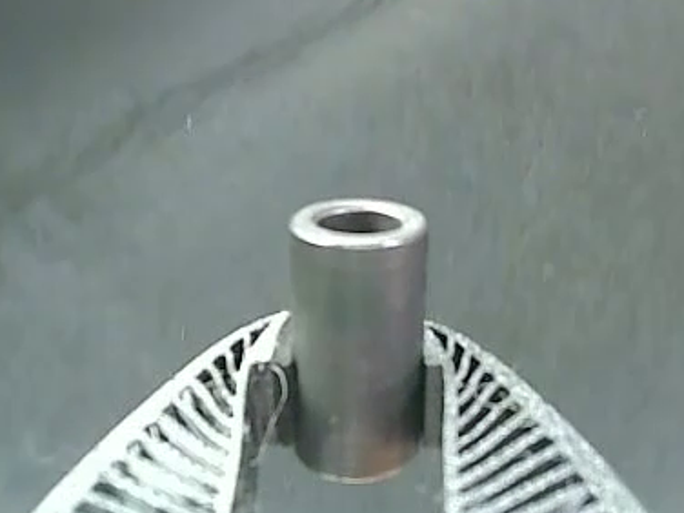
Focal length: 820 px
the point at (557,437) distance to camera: 4.1 inches.
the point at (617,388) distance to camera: 12.3 inches.
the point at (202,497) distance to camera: 3.9 inches.
